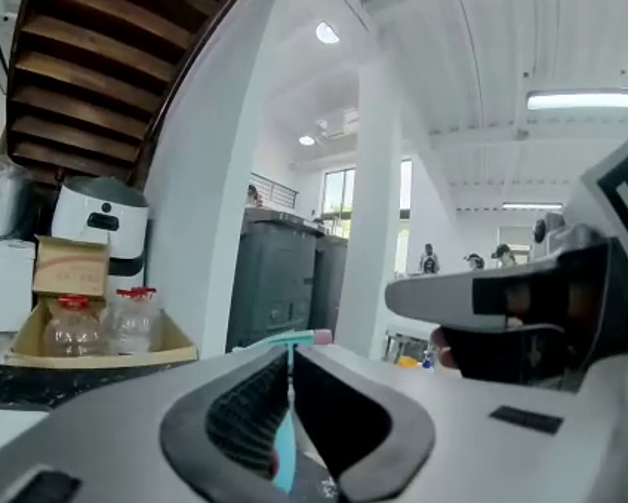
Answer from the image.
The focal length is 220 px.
depth from camera for the point at (230, 73) Answer: approx. 2.8 ft
Please tell me whether the point at (184, 104) or the point at (92, 326) is farther from the camera. Answer: the point at (184, 104)
So how far away from us is the point at (391, 204) in this picture? Answer: approx. 4.0 ft
Check which of the point at (150, 150) and the point at (224, 339) is farther from the camera. Answer: the point at (150, 150)
Need depth of the point at (196, 55) from the camera. Answer: approx. 4.3 ft
